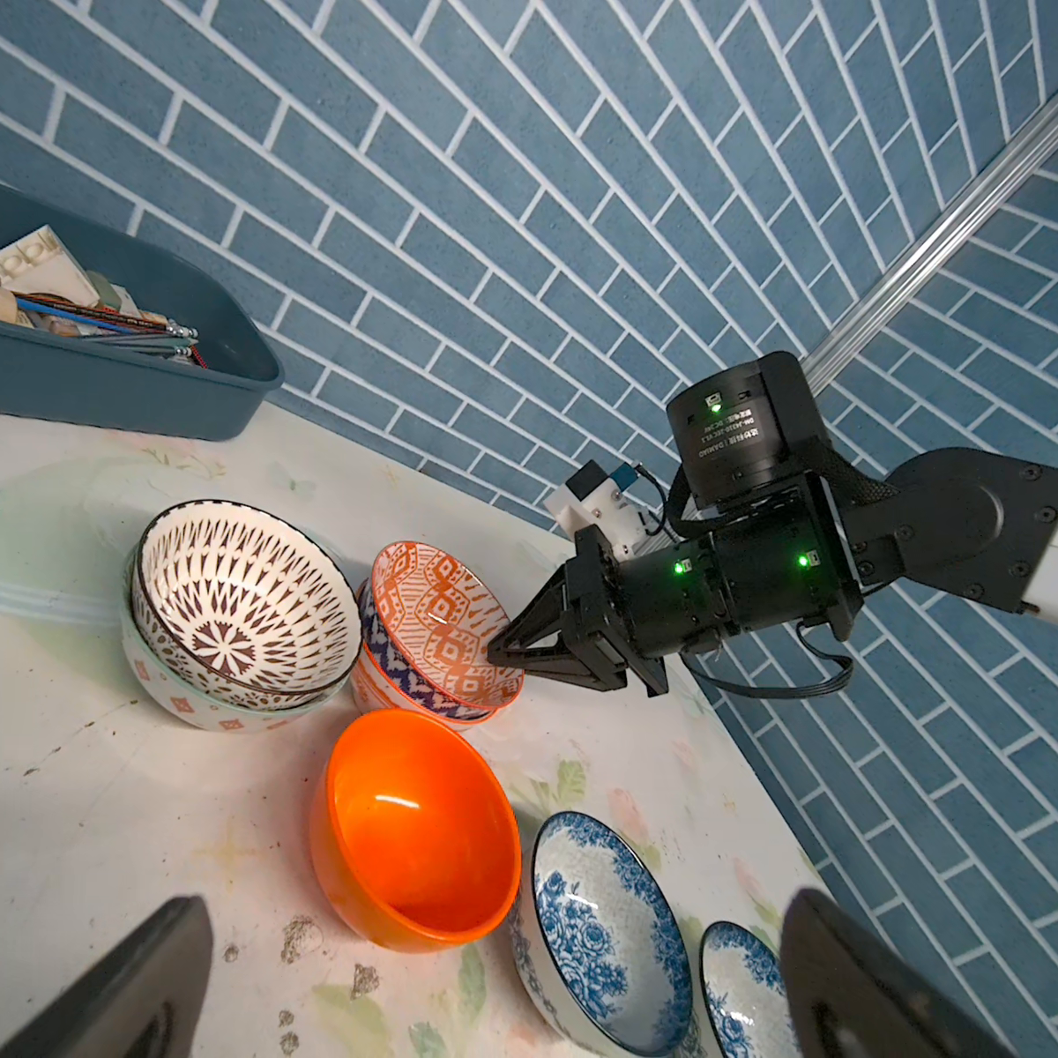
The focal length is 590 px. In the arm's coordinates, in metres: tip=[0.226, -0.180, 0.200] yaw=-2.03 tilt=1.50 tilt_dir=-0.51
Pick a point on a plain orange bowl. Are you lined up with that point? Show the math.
Plain orange bowl: at (414, 828)
Going straight down, the gripper lands: below the image
Offset right in the image ≈ 0.084 m
Offset up in the image ≈ 0.149 m
Image right, in the arm's axes = (cos(yaw), sin(yaw)) = (cos(-2.03), sin(-2.03)) = (-0.443, -0.896)
Image up, in the arm's axes = (-sin(yaw), cos(yaw)) = (0.896, -0.443)
Move = offset right × image right + offset up × image up = 0.084 × (-0.443, -0.896) + 0.149 × (0.896, -0.443) = (0.096, -0.141) m
New position = tip + move = (0.226, -0.180) + (0.096, -0.141) = (0.322, -0.321) m
Length of the move = √(0.096² + (-0.141)²) = 0.171 m
Lined up (within 0.02 m)? 0.171 ≥ 0.02, so no
